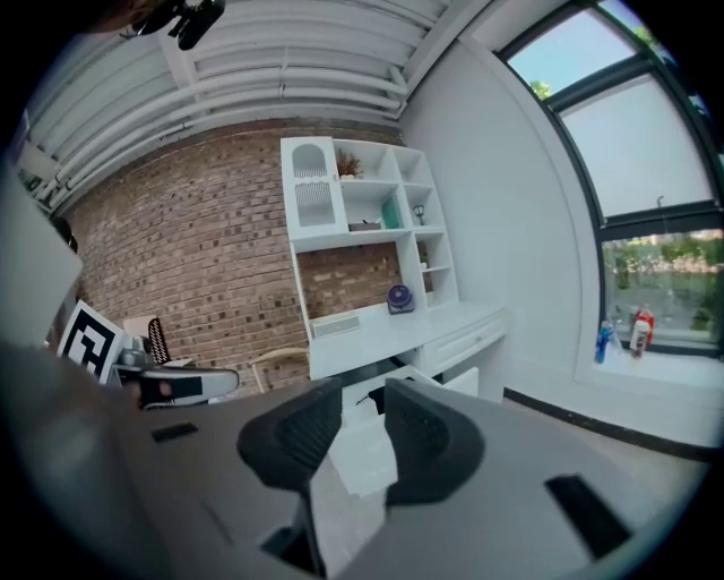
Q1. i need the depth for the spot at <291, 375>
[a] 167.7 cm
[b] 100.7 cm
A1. b

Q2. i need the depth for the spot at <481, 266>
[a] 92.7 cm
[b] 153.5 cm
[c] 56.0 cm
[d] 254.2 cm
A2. a

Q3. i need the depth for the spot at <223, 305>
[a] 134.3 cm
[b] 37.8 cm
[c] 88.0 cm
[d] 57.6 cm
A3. c

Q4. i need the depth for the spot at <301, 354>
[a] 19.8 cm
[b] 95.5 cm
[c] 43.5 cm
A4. b

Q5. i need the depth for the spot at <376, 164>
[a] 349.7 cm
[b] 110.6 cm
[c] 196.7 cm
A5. b

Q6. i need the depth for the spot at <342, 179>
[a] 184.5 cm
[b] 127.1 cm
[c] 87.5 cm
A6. c

